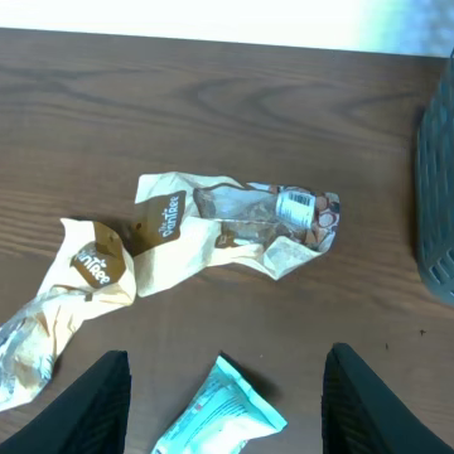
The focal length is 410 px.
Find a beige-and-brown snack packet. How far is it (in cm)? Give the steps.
Location: (213, 221)
Edge pixels: (131, 237), (339, 211)
Apparent size = √((339 − 131)² + (237 − 211)²) = 210 px
Real size ≈ 22.1 cm
Distance from the camera = focal length × real size ÷ apparent size = 410 × 22.1 ÷ 210 = 43.1 cm
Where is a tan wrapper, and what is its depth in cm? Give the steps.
Location: (87, 289)
Edge pixels: (8, 407), (114, 232)
Apparent size = √((114 − 8)² + (407 − 232)²) = 205 px
Real size ≈ 18.4 cm
Distance from the camera = focal length × real size ÷ apparent size = 410 × 18.4 ÷ 205 = 36.8 cm
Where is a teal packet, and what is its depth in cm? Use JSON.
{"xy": [230, 416], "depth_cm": 34.1}
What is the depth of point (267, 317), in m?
0.414
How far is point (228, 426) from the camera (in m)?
0.340
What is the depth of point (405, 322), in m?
0.403
